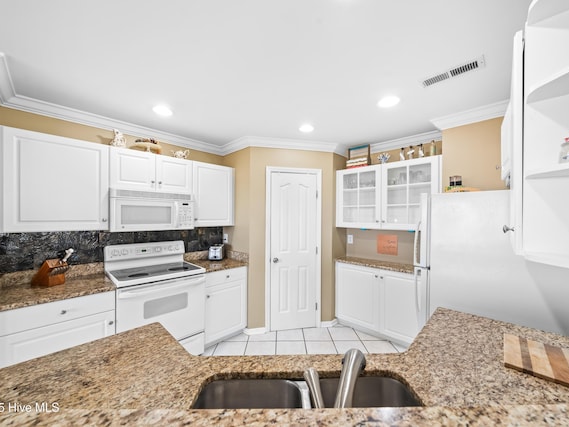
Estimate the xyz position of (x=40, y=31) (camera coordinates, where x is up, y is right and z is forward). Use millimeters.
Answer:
(990, -1325, 1396)

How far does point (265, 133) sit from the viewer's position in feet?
9.77

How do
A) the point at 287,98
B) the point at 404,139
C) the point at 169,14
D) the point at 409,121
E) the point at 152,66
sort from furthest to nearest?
the point at 404,139, the point at 409,121, the point at 287,98, the point at 152,66, the point at 169,14

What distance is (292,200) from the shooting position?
10.7ft

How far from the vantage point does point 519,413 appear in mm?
458

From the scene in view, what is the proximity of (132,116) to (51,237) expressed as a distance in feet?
4.43

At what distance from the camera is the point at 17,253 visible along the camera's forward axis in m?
2.19

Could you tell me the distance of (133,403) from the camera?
72 cm

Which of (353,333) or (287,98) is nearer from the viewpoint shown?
(287,98)

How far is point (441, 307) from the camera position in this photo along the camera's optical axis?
1.76 metres

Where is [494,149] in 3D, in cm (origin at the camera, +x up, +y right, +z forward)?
(57, 188, 223)

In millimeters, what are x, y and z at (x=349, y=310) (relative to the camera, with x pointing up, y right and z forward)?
(-1245, 840, 3223)

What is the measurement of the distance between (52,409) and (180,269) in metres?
2.01

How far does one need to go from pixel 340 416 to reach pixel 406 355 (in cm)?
77

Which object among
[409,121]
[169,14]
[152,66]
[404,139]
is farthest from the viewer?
[404,139]

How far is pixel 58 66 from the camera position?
171 centimetres

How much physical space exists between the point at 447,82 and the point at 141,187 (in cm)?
284

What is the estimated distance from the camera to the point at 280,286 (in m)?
3.23

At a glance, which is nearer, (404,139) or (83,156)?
(83,156)

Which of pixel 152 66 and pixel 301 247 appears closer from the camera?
pixel 152 66

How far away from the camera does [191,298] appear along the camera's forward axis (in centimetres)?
258

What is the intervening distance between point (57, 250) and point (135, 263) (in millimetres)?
657

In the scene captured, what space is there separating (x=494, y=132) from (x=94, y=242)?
3.93 m
